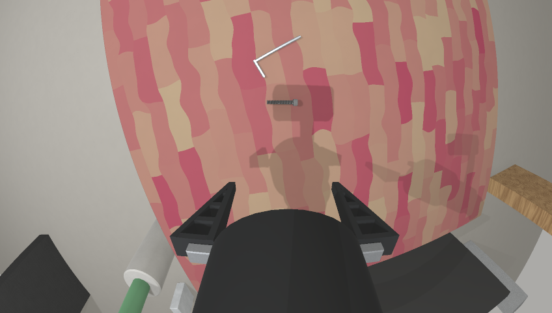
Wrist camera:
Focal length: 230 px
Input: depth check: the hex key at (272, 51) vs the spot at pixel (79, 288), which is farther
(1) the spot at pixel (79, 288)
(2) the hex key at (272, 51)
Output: 1
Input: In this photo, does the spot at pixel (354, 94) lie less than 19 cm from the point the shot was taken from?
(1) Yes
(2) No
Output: 2
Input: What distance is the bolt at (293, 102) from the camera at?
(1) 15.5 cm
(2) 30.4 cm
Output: 2
